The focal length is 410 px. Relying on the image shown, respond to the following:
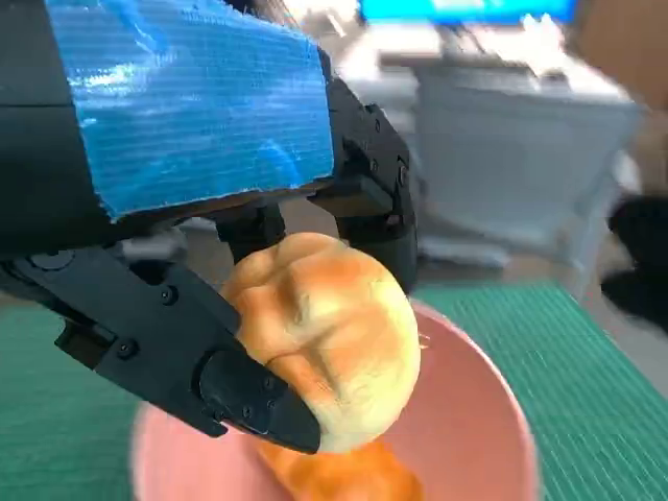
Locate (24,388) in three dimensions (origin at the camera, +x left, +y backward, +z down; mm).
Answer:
(254, -334, 112)

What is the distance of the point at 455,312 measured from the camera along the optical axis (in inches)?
17.06

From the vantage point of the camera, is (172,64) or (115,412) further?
(115,412)

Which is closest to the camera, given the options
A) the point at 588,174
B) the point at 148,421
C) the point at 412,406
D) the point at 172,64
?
the point at 172,64

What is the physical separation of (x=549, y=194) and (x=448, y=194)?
24.2 cm

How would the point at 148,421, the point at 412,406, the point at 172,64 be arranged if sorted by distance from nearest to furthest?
the point at 172,64 < the point at 148,421 < the point at 412,406

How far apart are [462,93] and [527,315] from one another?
25.12 inches

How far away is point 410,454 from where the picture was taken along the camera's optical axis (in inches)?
10.78

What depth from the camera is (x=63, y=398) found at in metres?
0.33

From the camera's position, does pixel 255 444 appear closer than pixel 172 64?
No

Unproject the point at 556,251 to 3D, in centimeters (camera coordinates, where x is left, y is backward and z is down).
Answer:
(-60.5, -109.8, -0.6)

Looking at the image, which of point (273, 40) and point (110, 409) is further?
point (110, 409)

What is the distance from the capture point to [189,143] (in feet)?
0.21

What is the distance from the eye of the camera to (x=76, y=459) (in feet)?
0.94

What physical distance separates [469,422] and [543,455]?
98 mm

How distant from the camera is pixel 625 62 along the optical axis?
2.49 metres

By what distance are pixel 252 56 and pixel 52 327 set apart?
430 millimetres

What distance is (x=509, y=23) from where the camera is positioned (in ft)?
3.95

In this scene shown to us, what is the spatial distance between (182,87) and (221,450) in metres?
0.24

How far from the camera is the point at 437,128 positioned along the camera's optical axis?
0.96 meters

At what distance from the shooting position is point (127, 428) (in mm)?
307

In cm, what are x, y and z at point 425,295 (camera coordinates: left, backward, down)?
(-10.3, -45.7, 4.7)

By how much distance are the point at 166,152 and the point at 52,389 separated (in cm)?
36.5
